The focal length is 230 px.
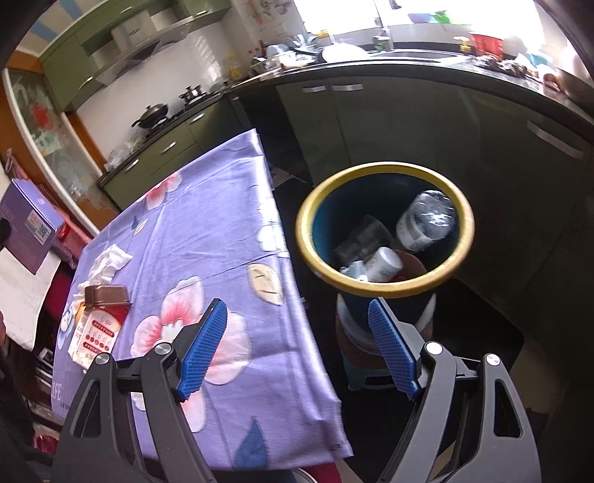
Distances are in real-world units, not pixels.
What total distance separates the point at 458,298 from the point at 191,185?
0.948m

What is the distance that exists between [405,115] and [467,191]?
0.262m

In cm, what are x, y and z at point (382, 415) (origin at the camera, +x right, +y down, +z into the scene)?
(28.9, 56.0, 55.9)

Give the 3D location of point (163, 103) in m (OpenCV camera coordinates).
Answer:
(-1.252, -1.355, 1.643)

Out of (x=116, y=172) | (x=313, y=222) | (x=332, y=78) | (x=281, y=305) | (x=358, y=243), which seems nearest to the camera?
(x=281, y=305)

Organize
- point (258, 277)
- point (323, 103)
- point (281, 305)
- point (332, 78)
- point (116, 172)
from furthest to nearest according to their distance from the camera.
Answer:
point (116, 172) > point (323, 103) > point (332, 78) > point (258, 277) > point (281, 305)

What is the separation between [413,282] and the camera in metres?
0.199

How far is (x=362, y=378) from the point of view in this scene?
536 millimetres

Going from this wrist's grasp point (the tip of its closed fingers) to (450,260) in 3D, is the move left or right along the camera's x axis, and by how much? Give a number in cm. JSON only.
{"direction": "right", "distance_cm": 15.9}

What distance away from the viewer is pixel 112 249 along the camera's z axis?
33.0cm

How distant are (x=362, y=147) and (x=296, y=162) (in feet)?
2.255

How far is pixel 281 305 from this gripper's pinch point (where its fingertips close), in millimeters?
55

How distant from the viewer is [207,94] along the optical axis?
162.5 centimetres

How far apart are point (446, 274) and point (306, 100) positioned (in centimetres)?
89.5

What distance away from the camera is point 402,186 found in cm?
33.6

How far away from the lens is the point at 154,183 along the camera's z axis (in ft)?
5.287

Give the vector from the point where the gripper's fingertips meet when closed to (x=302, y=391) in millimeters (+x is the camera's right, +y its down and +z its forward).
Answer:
(4, 61, 1)

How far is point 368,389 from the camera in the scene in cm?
62.5

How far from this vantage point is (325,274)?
0.242 m

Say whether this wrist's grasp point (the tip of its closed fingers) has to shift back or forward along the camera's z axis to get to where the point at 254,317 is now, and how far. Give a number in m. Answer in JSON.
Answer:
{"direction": "forward", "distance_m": 0.055}

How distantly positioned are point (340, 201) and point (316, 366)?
278mm

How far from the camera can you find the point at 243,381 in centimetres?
14.9

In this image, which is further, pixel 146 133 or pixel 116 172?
pixel 146 133

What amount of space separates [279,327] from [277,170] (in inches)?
70.89

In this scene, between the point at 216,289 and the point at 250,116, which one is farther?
the point at 250,116

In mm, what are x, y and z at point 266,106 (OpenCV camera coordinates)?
(-157, -790, 1149)

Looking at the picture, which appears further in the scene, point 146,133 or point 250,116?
point 146,133
